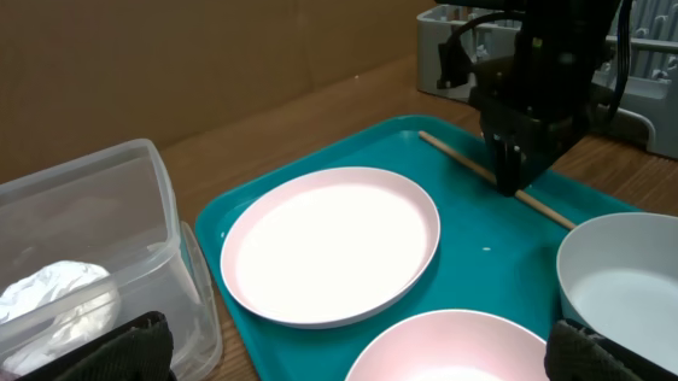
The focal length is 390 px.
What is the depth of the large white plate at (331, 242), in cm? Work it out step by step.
Real size ≈ 18.3 cm
Edge pixels: (222, 275), (438, 221)
Size in the image = √((438 - 222)² + (275 - 221)²) = 223 px
Distance from the camera = focal length × real size / size in the image = 390 × 18.3 / 223 = 32.0 cm
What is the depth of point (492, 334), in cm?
21.5
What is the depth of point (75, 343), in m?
0.269
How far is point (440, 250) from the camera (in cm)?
32.6
